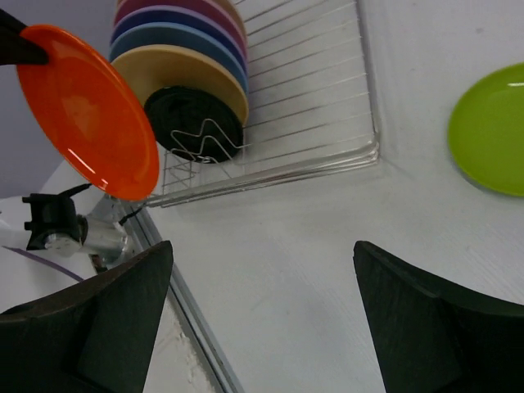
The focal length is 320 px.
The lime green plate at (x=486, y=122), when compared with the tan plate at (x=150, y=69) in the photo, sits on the right.
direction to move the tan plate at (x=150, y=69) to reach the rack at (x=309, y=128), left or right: right
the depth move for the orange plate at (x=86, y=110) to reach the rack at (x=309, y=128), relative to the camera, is farther
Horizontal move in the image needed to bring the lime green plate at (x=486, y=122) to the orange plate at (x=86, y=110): left.
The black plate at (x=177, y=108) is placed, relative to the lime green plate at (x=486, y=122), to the left in this shot.
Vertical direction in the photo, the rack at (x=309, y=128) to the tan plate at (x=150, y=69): up.
